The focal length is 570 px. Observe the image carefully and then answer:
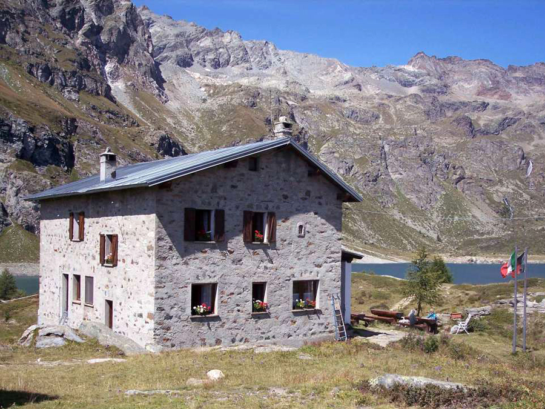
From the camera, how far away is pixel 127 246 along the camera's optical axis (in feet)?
72.4

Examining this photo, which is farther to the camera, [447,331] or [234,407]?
[447,331]

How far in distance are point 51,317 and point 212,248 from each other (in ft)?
38.0

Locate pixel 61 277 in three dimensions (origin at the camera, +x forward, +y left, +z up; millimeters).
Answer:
(27547, 10172, -3502)

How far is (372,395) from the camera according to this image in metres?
12.5

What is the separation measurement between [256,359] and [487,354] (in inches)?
434

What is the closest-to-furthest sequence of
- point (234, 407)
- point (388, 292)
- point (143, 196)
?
point (234, 407), point (143, 196), point (388, 292)

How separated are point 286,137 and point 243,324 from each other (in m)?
7.91

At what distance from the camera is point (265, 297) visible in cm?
2339

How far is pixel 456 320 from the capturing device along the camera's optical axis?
33.9m

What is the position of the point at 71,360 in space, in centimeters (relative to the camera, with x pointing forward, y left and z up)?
(1908, 670, -522)

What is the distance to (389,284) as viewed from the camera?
59875 millimetres

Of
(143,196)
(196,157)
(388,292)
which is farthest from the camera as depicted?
(388,292)

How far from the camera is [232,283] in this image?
22.4 metres

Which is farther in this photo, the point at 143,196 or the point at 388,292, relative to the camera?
the point at 388,292

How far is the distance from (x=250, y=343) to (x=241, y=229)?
4485 millimetres

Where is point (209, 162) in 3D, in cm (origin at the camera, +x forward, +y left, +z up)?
(2155, 239, 160)

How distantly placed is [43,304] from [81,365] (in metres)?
13.2

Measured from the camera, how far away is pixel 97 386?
46.3 feet

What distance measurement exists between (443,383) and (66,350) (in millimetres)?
14248

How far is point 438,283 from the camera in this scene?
43.2 m

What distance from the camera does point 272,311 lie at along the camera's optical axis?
23.5 meters

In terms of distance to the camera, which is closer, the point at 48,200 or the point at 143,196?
the point at 143,196
